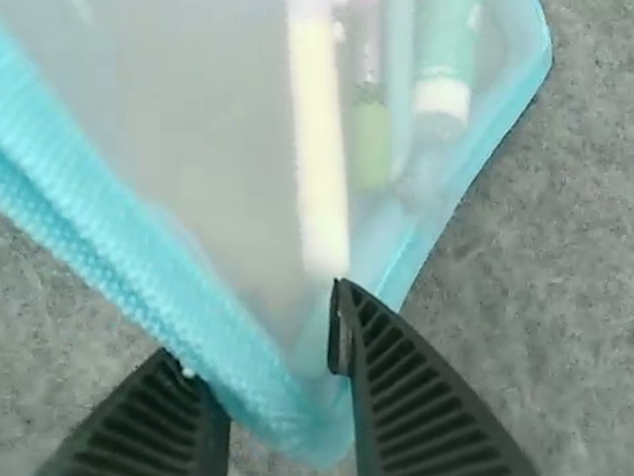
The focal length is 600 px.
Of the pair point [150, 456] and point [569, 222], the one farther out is point [569, 222].
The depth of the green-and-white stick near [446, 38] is 8 in.
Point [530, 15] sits 9 in from the camera.
